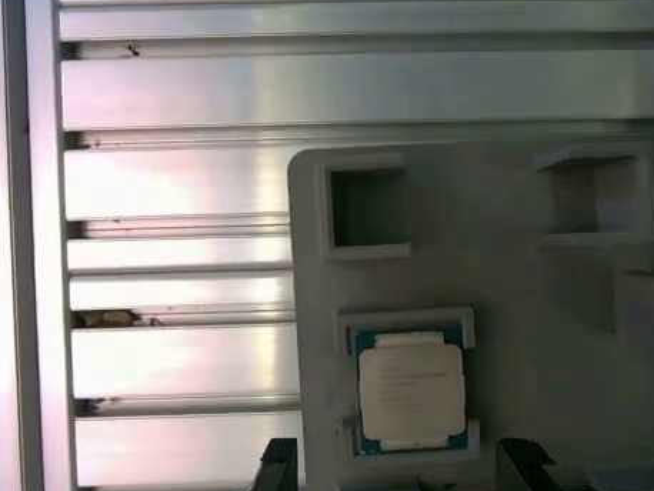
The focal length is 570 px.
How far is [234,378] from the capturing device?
0.256 metres

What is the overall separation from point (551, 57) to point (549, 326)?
0.120m

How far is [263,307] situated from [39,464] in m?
0.123

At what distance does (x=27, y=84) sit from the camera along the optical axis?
25.9 centimetres

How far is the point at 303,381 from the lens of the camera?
0.813 feet

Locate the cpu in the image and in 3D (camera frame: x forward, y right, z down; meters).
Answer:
(411,388), at (0.232, 0.035, 0.059)

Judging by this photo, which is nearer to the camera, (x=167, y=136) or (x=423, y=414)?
(x=423, y=414)

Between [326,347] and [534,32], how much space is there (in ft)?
0.553

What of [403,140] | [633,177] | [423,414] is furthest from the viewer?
[403,140]

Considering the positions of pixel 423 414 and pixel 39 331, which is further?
pixel 39 331

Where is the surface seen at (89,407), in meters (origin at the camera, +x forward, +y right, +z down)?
(0.263, -0.108, 0.074)

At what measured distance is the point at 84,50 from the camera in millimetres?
258

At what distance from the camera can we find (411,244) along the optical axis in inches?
9.63

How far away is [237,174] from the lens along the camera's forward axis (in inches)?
9.98

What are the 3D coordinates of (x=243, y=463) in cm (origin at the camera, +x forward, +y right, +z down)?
(25.6, -3.7, 9.8)

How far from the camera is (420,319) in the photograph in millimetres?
235

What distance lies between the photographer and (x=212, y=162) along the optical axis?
254mm

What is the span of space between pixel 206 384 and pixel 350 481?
77 mm
